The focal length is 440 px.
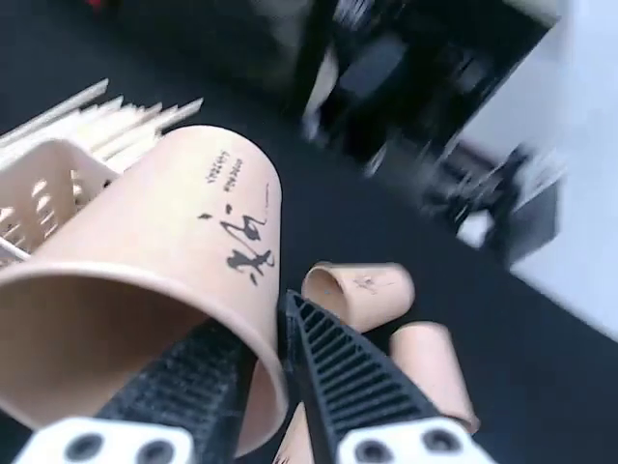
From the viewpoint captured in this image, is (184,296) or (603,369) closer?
(184,296)

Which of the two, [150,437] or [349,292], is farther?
[349,292]

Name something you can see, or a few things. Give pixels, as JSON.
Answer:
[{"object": "brown paper cup", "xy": [165, 262]}]

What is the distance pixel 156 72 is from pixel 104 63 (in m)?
0.062

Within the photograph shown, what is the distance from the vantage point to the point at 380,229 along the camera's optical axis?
1.697 feet

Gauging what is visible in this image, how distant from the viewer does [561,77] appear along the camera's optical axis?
128.8 centimetres

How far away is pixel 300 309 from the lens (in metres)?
0.119

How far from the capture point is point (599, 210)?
37.21 inches

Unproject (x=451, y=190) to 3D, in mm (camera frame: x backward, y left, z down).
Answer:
(-1515, -510, -118)

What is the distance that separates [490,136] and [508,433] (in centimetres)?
133.6

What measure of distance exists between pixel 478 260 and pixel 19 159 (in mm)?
479

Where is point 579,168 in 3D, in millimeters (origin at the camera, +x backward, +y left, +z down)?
(-1055, -662, -135)

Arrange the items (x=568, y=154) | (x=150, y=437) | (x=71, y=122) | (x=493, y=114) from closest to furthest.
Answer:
(x=150, y=437)
(x=71, y=122)
(x=568, y=154)
(x=493, y=114)

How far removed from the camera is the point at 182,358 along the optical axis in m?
0.096

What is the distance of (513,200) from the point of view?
1.261 metres

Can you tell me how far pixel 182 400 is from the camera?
8.7 cm

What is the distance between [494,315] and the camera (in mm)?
499

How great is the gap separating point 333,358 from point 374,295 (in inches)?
12.43
